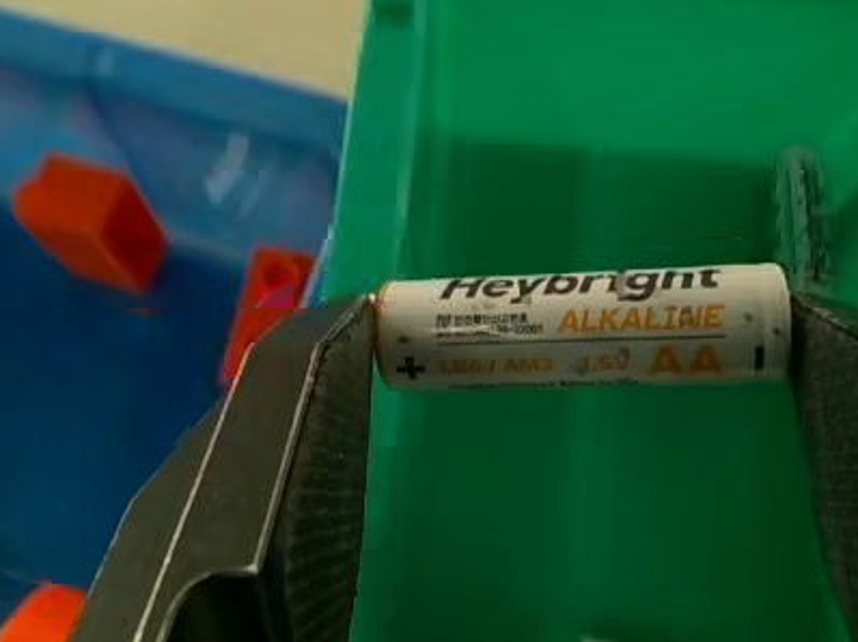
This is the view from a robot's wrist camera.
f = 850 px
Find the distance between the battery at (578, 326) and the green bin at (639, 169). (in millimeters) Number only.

121

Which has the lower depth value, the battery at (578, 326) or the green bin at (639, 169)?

battery

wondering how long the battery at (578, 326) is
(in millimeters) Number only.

46

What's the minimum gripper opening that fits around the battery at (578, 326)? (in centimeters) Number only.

1.3

